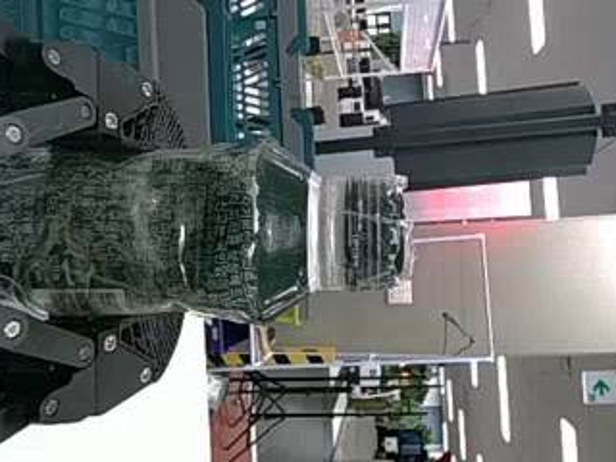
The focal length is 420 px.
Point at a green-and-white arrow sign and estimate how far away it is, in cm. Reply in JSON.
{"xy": [601, 389], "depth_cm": 285.4}
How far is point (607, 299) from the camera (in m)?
2.04
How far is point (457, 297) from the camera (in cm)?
216.1
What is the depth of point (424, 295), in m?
2.18
